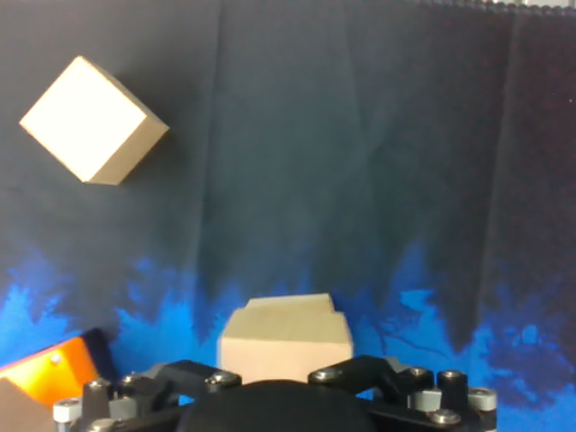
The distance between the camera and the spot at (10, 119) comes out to 0.423 meters.
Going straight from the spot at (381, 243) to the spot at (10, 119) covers 0.303 meters.
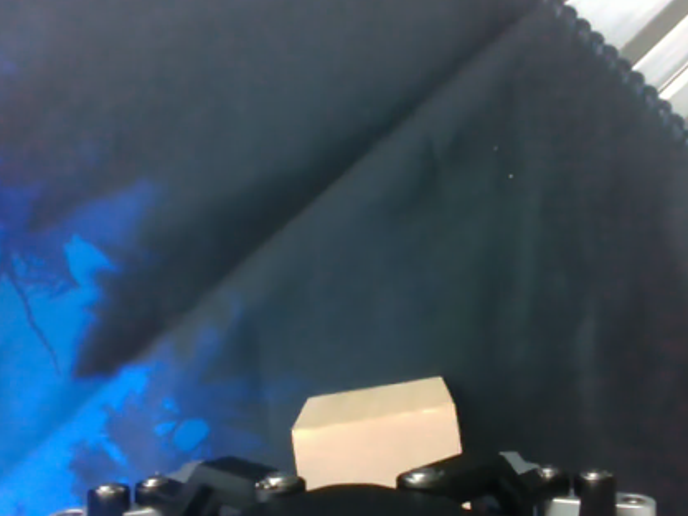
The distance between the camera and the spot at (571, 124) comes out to 0.314 meters.
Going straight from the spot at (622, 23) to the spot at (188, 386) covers 0.241 meters.
